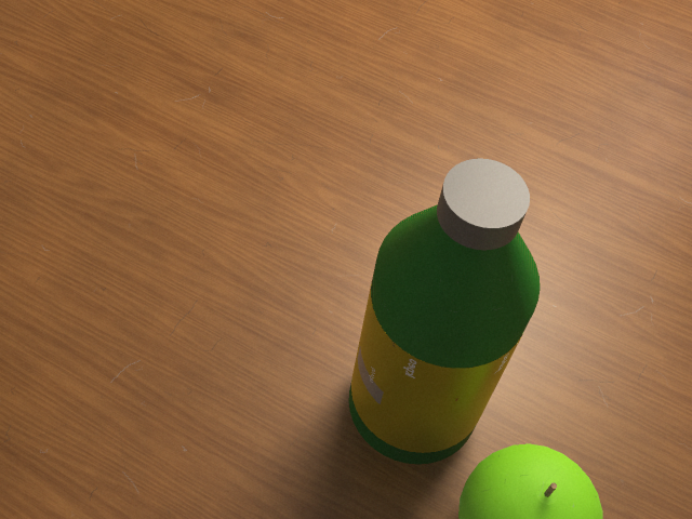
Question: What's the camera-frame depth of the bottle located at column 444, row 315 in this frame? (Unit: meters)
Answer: Looks like 0.330 m.

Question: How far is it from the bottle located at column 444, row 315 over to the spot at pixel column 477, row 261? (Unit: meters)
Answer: About 0.025 m apart.

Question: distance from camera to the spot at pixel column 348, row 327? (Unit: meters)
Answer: I'd estimate 0.472 m.

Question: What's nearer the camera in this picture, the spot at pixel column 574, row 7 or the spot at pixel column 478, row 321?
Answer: The spot at pixel column 478, row 321, it seems.

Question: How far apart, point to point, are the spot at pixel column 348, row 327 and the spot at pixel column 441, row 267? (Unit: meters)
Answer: About 0.155 m apart.

